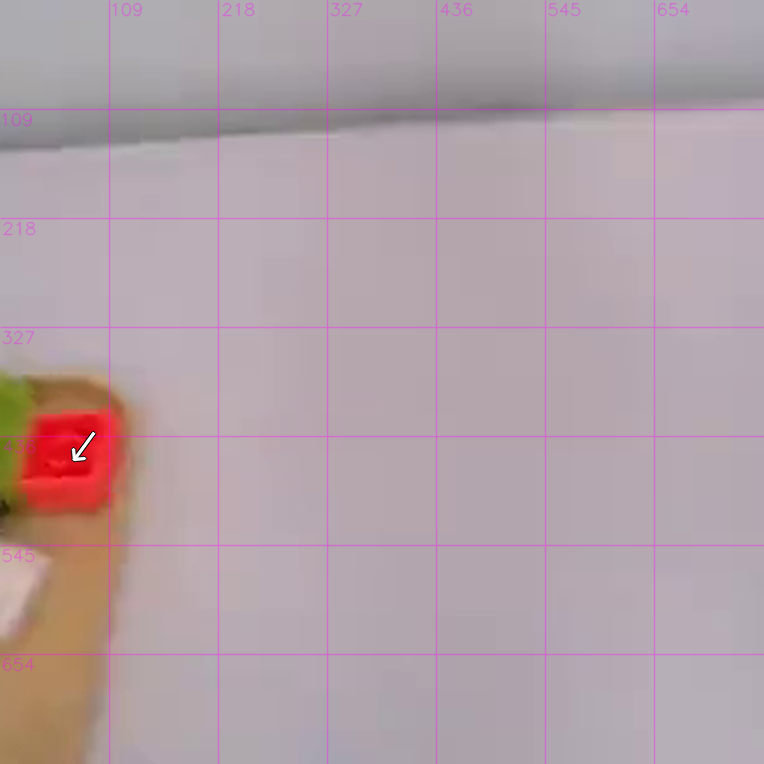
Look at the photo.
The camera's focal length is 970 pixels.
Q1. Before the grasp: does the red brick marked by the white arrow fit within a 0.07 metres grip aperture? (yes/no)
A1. Yes.

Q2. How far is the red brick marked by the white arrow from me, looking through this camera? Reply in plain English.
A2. It's 0.360 metres away.

